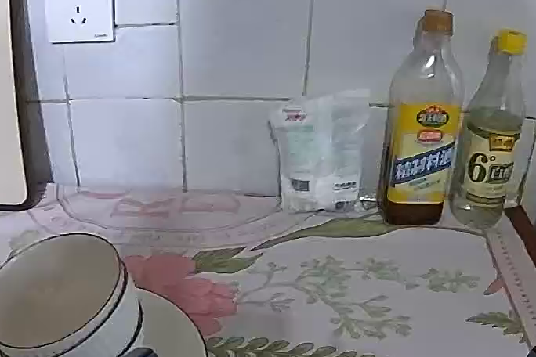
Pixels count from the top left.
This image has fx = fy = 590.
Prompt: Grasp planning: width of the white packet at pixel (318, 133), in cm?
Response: roughly 10.0 centimetres

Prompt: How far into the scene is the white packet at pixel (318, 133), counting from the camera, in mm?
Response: roughly 693 millimetres

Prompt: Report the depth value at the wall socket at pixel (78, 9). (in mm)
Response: roughly 610 millimetres

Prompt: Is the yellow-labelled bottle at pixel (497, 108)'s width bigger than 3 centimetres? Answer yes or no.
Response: yes

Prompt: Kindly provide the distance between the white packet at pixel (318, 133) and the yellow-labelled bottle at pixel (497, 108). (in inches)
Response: roughly 8.5 inches

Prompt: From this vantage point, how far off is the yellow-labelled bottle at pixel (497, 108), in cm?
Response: roughly 67.5 centimetres

